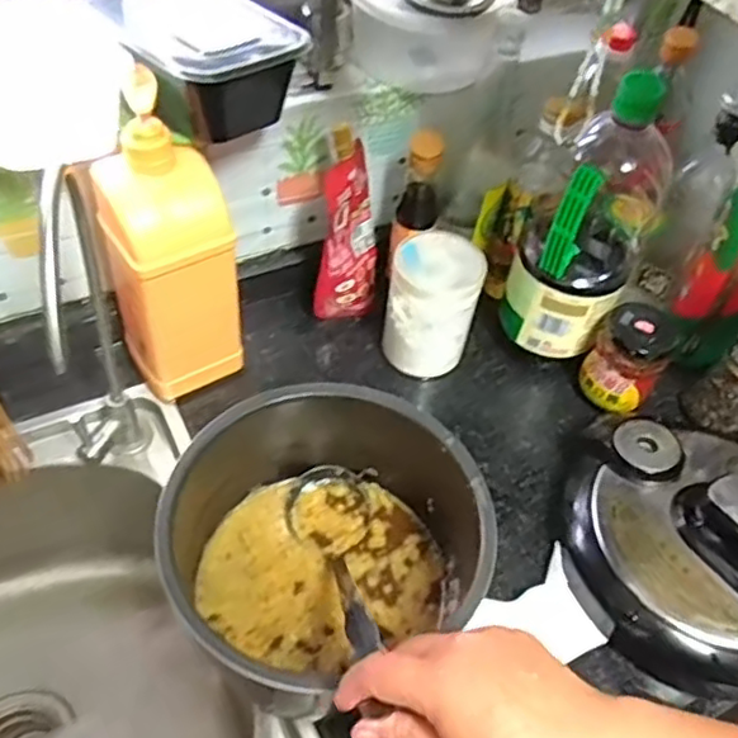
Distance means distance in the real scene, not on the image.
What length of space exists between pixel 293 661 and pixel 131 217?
13.62 inches

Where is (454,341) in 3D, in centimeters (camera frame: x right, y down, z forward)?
(8.4, -2.7, 72.3)

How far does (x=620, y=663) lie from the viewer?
57.2cm

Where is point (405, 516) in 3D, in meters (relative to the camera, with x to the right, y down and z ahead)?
(0.030, 0.122, 0.607)

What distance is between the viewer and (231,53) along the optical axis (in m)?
0.53

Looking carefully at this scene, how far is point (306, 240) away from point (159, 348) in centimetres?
21.0

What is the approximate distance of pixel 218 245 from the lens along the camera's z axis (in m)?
0.59

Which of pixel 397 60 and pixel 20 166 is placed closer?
pixel 20 166

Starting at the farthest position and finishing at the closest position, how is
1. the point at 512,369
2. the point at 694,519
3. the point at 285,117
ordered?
the point at 512,369 > the point at 285,117 > the point at 694,519

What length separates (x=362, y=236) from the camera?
0.74 meters

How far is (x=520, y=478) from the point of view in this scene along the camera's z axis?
2.206ft

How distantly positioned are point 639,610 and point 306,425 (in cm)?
29.3

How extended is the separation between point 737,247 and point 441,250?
27.0cm

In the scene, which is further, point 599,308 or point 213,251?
point 599,308

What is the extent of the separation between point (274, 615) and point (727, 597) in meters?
0.34

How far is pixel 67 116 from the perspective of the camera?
56.1 centimetres

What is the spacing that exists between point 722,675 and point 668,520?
4.63 inches

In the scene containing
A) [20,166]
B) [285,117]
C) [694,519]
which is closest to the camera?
[20,166]

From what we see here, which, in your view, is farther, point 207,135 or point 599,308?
point 599,308

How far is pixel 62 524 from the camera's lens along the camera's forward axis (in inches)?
31.27

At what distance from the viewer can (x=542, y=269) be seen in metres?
0.67

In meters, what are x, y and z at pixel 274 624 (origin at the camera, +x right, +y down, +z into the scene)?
(-0.070, 0.188, 0.544)

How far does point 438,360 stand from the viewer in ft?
2.39
